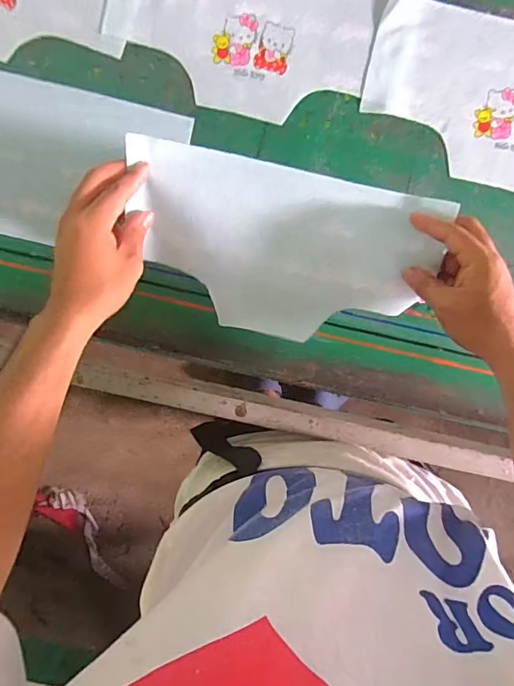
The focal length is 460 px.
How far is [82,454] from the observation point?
4.882 ft

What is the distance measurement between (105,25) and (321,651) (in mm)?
610

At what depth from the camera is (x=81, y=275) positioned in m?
0.409

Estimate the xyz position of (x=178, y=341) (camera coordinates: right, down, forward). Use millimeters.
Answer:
(-93, 1, 549)

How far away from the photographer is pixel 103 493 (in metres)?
1.516

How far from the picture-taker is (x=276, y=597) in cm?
23.4

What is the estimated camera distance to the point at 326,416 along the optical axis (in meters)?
0.542

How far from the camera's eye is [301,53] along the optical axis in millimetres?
511

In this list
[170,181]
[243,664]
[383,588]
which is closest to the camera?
[243,664]

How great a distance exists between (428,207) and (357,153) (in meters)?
0.109

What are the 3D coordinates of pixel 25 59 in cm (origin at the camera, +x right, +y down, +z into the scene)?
(-25.1, -30.5, 51.7)

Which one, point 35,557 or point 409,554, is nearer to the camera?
point 409,554

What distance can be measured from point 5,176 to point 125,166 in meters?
0.174

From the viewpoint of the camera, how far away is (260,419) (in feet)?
1.784

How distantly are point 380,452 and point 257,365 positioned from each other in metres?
0.180

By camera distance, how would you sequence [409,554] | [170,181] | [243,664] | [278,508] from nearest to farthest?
[243,664]
[409,554]
[278,508]
[170,181]

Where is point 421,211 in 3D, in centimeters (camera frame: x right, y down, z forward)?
(16.5, -12.9, 46.2)

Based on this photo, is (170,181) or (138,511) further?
(138,511)

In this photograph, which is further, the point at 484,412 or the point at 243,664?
the point at 484,412

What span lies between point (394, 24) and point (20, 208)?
45.2cm

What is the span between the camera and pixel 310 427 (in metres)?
0.542

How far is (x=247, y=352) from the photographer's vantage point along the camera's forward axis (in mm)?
547

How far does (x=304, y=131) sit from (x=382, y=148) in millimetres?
87
